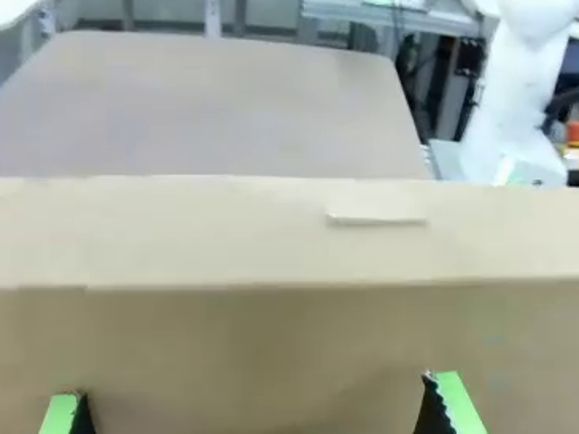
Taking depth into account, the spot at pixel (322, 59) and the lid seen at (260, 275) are 33.3 inches apart.
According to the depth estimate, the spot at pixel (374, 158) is 27.4 inches from the camera.
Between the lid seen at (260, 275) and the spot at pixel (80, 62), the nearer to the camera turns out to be the lid seen at (260, 275).
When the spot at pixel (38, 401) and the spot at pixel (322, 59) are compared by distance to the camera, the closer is the spot at pixel (38, 401).
